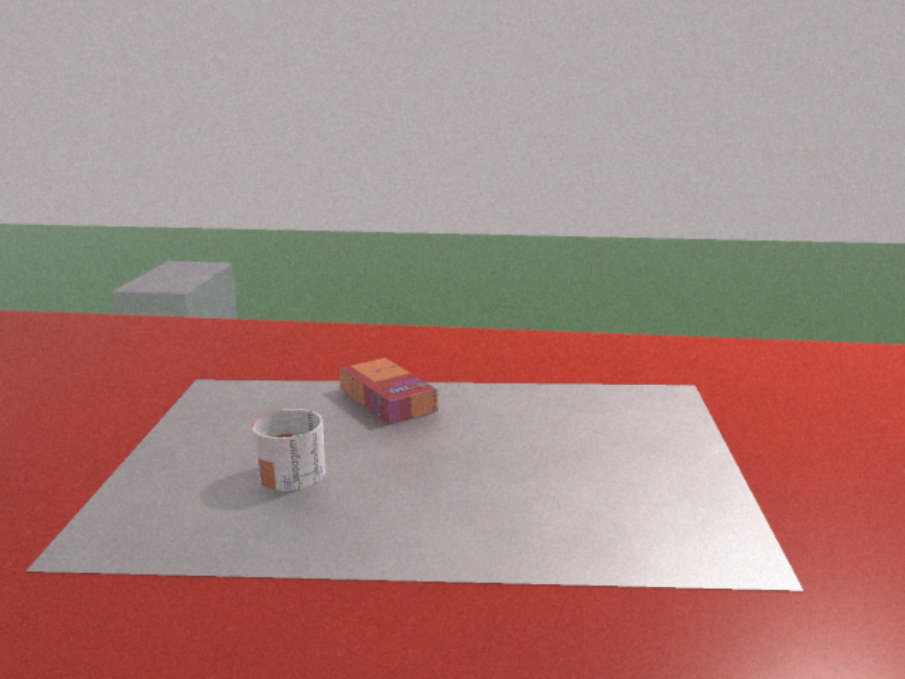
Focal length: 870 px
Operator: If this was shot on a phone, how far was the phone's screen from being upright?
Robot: 19°.
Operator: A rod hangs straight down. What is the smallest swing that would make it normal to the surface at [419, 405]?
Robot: 90°.
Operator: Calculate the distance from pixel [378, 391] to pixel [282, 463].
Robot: 123mm.
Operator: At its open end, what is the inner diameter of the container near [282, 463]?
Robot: 41mm.
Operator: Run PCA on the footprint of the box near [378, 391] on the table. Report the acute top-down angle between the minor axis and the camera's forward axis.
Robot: 57°.
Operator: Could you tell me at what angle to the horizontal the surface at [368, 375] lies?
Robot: 0°.
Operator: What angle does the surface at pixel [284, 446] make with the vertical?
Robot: 0°.
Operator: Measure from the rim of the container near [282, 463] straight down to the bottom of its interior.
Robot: 33mm.
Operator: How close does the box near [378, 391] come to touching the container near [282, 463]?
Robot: 70mm.
